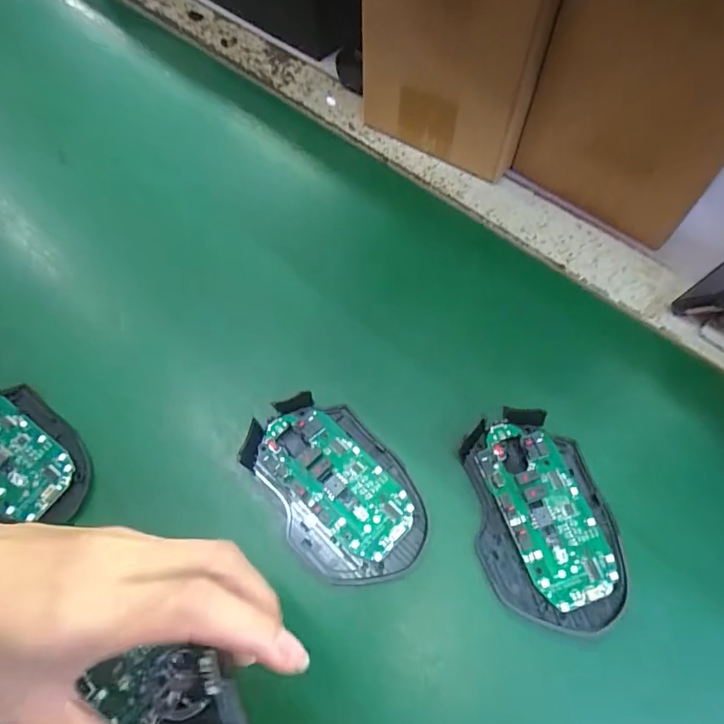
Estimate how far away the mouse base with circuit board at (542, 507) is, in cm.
26.5
